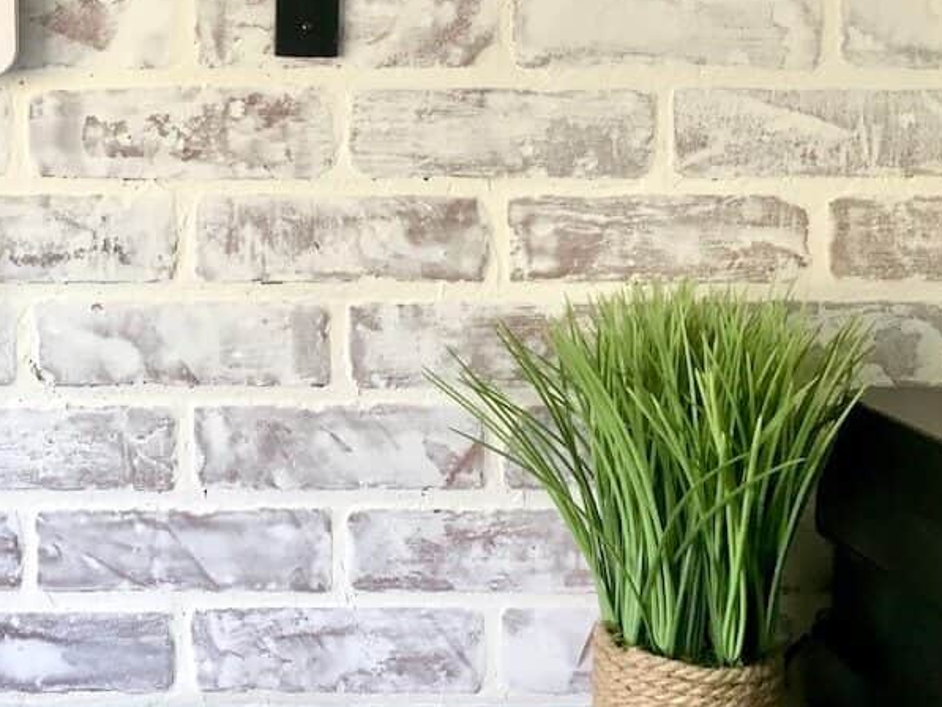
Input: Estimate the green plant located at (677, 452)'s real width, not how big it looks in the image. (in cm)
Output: 21.8 centimetres, roughly.
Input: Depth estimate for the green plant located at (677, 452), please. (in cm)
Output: Around 107.4 centimetres.
